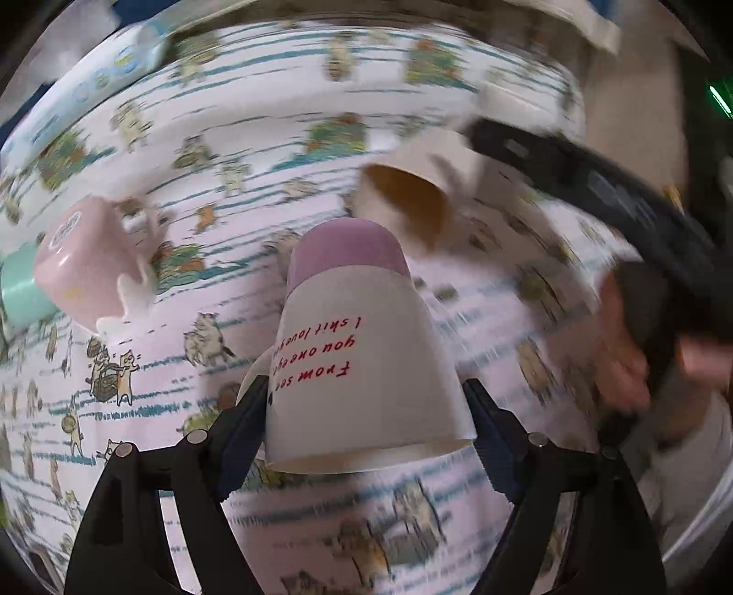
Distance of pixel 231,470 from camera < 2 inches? no
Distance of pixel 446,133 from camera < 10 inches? yes
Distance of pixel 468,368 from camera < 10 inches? yes
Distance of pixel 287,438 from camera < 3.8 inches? yes
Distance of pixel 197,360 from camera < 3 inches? no
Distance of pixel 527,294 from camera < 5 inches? no
